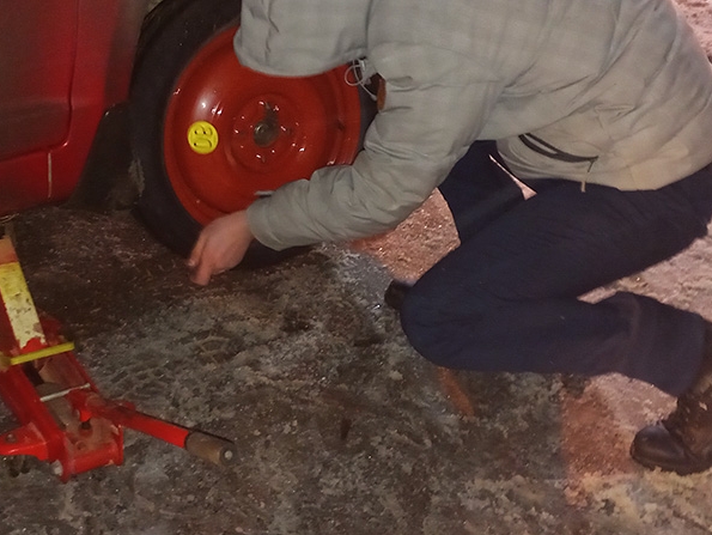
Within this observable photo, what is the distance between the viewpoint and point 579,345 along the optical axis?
2.06 m

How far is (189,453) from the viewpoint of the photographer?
2036 mm

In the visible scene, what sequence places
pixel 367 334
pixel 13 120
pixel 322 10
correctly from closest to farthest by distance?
1. pixel 322 10
2. pixel 13 120
3. pixel 367 334

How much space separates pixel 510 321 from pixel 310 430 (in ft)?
1.74

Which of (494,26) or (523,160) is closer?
(494,26)

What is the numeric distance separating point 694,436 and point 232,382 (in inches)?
42.6

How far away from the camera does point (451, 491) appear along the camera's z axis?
6.83 ft

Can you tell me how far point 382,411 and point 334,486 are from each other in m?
0.27

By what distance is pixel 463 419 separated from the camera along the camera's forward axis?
227 centimetres

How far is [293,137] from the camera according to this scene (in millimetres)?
2550

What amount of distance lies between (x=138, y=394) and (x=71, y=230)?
74cm

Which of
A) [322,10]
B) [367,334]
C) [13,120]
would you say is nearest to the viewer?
[322,10]

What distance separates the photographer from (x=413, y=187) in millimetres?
1817

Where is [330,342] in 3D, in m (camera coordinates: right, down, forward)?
(-0.07, 0.20, 2.46)

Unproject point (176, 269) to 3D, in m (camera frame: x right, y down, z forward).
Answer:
(-0.51, 0.01, 2.67)

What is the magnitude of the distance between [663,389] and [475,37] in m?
0.95

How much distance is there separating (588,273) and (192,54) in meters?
1.07

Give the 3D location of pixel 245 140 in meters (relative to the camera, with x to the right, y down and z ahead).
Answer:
(-0.29, -0.33, 2.48)

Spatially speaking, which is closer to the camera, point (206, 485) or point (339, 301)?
point (206, 485)

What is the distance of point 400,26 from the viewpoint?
1.67 meters

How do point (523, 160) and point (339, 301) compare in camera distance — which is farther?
point (339, 301)

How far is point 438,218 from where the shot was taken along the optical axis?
9.90 feet

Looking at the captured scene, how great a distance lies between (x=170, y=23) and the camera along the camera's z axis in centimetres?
226
